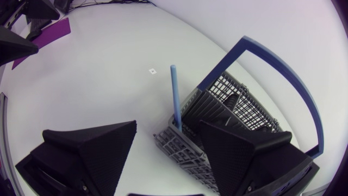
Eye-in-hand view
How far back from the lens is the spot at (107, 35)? 0.376 m
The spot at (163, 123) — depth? 0.247 m
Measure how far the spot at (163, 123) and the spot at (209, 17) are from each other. 0.523 m
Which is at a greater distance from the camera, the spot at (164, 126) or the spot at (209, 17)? the spot at (209, 17)
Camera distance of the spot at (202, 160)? 0.112 m
